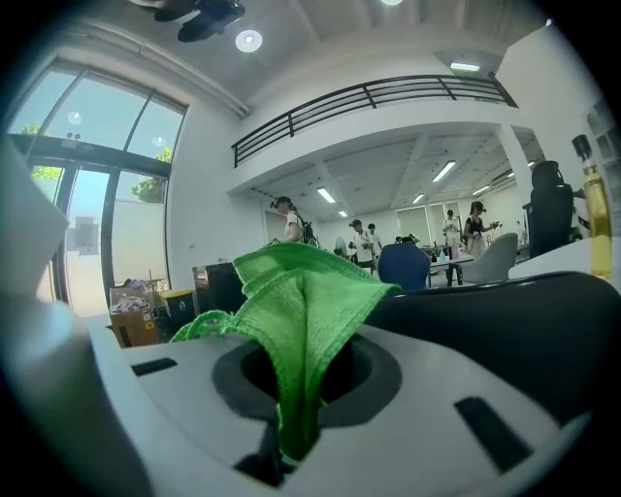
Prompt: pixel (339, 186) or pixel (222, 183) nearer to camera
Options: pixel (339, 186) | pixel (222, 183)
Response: pixel (222, 183)

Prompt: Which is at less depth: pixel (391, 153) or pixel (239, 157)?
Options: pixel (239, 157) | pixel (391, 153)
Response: pixel (391, 153)

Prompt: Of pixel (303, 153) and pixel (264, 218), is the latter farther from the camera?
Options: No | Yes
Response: Yes

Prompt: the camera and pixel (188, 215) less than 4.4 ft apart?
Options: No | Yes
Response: No

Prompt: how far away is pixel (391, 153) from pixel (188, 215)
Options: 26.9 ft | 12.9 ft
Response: 12.9 ft

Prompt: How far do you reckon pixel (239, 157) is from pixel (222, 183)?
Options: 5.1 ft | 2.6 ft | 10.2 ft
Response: 2.6 ft

